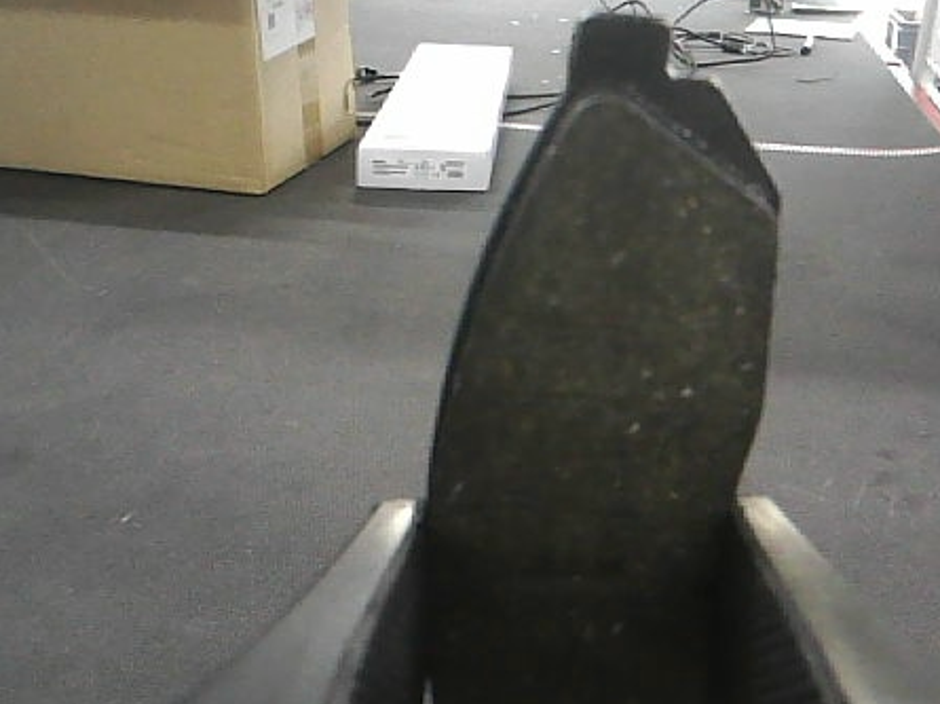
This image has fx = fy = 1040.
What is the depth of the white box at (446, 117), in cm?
120.3
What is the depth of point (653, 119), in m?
0.110
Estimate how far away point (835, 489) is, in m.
0.628
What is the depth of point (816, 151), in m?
1.314
